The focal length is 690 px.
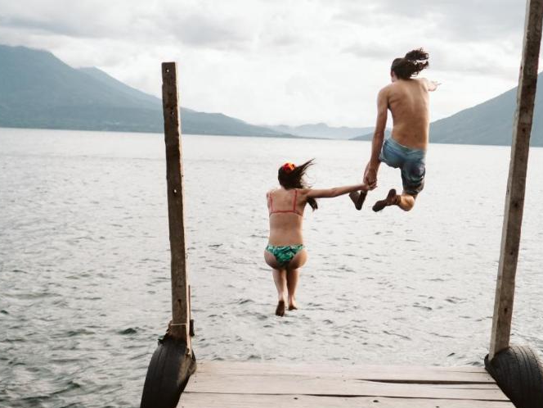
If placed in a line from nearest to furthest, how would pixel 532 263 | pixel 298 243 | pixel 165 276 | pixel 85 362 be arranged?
pixel 298 243 → pixel 85 362 → pixel 165 276 → pixel 532 263

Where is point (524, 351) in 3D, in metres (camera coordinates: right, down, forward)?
(3.56, 2.06, 9.60)

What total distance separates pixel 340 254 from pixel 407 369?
1052 inches

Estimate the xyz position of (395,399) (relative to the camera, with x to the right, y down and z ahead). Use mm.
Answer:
(1574, 2464, 8768)

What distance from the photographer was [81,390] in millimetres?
15270

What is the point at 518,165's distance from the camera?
30.4ft

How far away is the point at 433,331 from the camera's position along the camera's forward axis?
21.6 m

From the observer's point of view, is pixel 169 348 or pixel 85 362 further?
pixel 85 362

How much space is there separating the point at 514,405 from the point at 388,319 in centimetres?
1397

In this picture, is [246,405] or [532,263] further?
[532,263]

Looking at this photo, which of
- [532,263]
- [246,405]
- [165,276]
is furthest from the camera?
[532,263]

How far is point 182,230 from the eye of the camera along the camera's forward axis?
9593 millimetres

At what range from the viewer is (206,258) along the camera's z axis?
34448 millimetres

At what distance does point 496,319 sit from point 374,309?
14.6 meters

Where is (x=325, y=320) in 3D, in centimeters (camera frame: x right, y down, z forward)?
(179, 379, 2258)

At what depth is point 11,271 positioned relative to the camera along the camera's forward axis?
1106 inches

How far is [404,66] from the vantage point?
9.00 m

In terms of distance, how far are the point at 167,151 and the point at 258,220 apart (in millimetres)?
41255

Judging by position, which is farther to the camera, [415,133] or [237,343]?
[237,343]

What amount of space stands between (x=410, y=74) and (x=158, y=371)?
5.14 m

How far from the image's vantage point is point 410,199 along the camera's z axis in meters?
9.13

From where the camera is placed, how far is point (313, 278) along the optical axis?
29.5m

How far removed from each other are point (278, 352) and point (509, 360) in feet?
33.2
